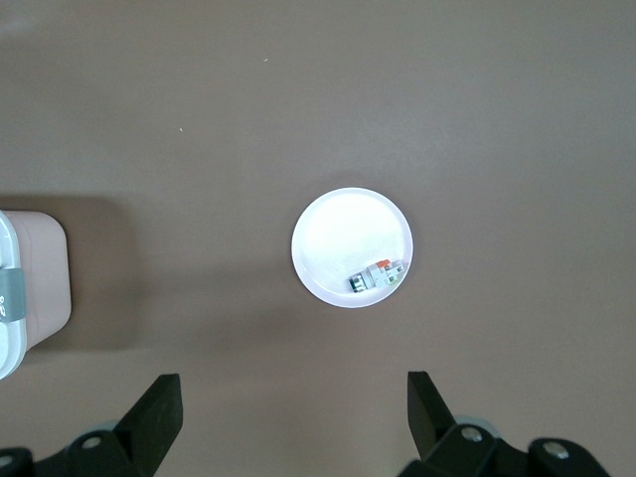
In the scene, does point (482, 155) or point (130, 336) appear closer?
point (482, 155)

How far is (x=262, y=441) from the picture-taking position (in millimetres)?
640

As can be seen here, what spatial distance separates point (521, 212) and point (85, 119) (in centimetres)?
68.9

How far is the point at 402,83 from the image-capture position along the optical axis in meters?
0.574

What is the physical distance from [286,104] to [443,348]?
17.88 inches

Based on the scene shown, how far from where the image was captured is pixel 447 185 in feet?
1.930

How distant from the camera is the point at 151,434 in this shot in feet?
0.401

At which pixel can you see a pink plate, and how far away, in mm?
(332,233), 597 mm

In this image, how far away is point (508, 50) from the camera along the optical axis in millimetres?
565

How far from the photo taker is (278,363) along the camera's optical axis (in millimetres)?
625

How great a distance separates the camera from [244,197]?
23.56 inches

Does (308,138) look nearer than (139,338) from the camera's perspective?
Yes

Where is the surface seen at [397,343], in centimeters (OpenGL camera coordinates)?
(12.5, -16.6, -61.6)

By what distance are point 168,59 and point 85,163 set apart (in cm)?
20.8

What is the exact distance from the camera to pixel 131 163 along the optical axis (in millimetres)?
598

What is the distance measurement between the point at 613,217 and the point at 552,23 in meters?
0.305

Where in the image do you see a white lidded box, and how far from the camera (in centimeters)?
[25,288], 47.8 centimeters

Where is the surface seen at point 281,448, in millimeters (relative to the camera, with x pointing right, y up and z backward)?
(-65, -350, -640)
